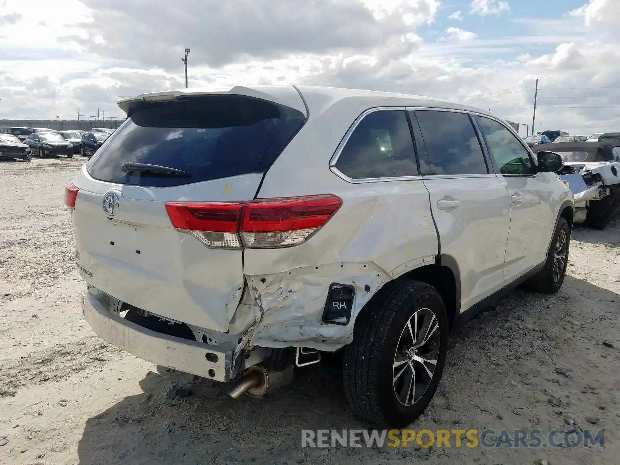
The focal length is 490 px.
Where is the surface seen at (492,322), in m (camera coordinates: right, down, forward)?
(1.70, 0.83, 4.55)

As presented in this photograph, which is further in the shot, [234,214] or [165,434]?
[165,434]

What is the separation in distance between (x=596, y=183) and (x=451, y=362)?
6.18 meters

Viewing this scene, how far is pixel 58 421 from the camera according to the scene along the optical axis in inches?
118

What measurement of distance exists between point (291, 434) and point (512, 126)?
3402 millimetres

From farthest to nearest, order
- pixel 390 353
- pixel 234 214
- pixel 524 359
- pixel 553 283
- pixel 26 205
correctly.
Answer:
1. pixel 26 205
2. pixel 553 283
3. pixel 524 359
4. pixel 390 353
5. pixel 234 214

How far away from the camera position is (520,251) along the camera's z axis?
13.6ft

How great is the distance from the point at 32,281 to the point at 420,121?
458 centimetres

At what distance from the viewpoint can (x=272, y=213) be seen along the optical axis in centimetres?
221

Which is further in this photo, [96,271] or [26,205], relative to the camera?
[26,205]

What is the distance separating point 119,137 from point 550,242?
13.2 ft

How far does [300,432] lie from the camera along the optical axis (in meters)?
2.91

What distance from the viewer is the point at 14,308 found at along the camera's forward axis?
4.67 metres

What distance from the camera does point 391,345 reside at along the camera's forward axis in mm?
2615

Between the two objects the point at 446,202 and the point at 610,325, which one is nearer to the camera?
the point at 446,202

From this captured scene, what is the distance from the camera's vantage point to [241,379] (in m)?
2.60

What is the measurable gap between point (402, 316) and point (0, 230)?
7692mm

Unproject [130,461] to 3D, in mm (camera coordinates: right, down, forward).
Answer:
(-972, 1236, 2646)

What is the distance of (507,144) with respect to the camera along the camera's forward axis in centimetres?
418

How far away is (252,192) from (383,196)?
766mm

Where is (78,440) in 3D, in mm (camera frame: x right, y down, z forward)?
(-1338, 1197, 2828)

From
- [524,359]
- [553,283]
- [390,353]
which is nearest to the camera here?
[390,353]

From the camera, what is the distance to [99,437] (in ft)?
9.34
